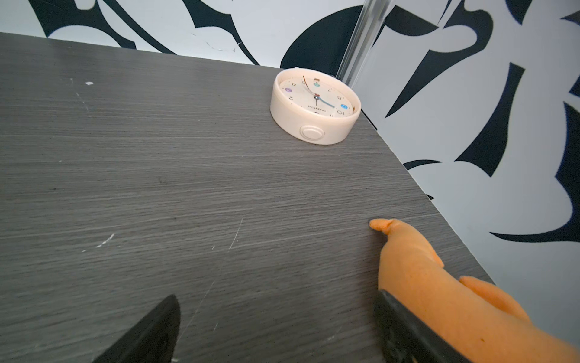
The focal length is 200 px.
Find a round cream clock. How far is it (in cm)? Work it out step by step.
Location: (315, 106)
Edges: (273, 89), (353, 124)
Size in pixels = sqrt((353 - 273)^2 + (124 - 89)^2) = 87 px
Actual size: about 11.4 cm
Distance from the camera = focal length * actual size / size in pixels = 200 * 11.4 / 87 = 26.2 cm
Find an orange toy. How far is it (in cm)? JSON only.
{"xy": [468, 310], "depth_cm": 11.0}
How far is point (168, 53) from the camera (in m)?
0.363
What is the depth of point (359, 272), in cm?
17.3
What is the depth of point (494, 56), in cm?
23.8
